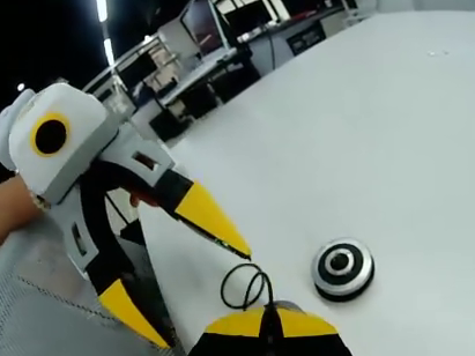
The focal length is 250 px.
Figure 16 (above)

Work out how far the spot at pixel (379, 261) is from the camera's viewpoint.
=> 141 mm
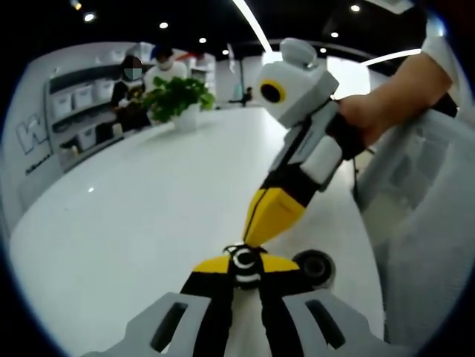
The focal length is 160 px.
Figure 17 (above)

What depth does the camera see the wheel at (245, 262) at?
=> 120 mm
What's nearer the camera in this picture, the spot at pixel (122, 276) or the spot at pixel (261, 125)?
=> the spot at pixel (122, 276)
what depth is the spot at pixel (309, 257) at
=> 116 mm
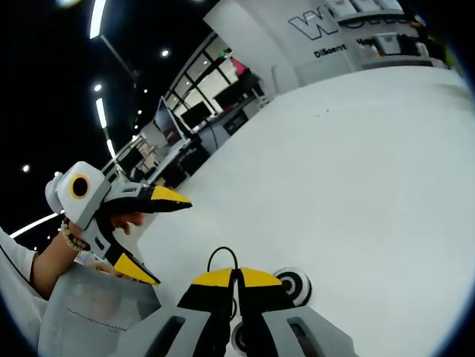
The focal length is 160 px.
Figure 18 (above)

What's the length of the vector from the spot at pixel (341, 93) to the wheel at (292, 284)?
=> 623 mm
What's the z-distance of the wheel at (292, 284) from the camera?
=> 114 mm
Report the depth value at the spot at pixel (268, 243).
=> 193 mm
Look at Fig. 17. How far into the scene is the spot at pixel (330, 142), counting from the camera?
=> 91 mm
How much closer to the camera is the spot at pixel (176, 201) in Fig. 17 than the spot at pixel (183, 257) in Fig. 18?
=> 38 mm
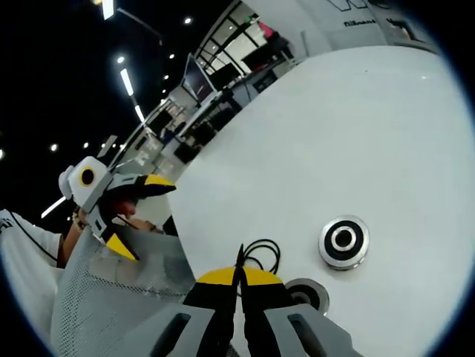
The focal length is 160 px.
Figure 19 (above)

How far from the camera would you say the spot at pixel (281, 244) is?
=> 146 mm
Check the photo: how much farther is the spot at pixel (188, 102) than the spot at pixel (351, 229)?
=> 3621 mm
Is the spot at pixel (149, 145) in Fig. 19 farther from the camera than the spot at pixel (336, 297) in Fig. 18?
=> yes
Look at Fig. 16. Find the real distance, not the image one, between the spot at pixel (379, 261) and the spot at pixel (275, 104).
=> 375 mm
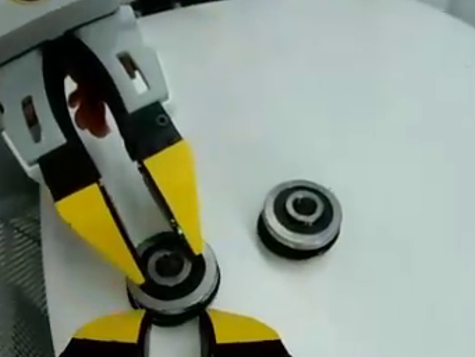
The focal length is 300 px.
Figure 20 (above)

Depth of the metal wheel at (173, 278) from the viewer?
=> 121 mm
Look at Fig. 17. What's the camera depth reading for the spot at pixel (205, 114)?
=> 1268 mm
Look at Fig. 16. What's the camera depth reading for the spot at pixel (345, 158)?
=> 237 mm
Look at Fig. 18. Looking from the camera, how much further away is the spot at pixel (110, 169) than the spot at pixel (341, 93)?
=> 3138 mm
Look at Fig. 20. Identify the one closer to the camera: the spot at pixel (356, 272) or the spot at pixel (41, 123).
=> the spot at pixel (41, 123)
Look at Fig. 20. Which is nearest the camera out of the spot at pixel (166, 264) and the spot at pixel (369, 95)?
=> the spot at pixel (166, 264)
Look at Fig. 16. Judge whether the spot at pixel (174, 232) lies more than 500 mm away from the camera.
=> no
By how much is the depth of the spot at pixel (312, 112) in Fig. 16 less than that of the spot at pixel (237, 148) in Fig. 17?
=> 61 mm
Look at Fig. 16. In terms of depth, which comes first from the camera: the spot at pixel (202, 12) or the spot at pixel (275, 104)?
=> the spot at pixel (275, 104)
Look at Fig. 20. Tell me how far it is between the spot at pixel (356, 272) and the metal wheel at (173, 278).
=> 93 mm
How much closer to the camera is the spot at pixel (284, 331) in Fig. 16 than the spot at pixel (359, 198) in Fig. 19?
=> 39 mm
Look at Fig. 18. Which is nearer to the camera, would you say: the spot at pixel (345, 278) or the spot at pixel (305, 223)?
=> the spot at pixel (345, 278)
